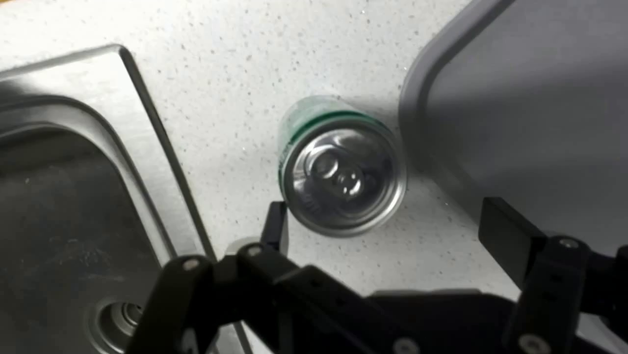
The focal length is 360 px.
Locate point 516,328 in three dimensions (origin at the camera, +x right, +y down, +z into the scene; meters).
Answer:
(0.040, 0.031, 0.073)

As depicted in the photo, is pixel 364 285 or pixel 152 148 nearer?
pixel 152 148

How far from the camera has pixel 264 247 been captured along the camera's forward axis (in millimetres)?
116

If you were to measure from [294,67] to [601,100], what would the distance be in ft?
0.663

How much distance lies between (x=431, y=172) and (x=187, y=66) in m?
0.180

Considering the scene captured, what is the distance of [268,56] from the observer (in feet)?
0.778

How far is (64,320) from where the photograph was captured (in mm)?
456

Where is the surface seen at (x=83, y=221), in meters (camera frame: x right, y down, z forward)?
(-0.224, 0.046, 0.342)

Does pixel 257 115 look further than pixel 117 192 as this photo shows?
No

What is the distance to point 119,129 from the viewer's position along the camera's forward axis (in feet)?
0.840

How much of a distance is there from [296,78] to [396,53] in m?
0.068

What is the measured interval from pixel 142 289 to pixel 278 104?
34.3 centimetres

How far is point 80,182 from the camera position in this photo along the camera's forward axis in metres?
0.299

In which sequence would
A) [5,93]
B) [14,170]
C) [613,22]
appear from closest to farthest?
[613,22] < [5,93] < [14,170]

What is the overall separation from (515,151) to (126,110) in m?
0.272

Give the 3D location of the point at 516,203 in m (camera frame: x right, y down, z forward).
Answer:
(0.145, 0.022, 0.260)

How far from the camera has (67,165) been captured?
28.6 cm

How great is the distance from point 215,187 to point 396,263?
0.152 m

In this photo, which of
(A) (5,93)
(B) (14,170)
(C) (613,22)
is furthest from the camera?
(B) (14,170)

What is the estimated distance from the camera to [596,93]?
233mm

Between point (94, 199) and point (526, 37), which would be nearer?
point (526, 37)

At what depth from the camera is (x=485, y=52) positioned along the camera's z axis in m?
0.228

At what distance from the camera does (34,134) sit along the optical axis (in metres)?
0.269
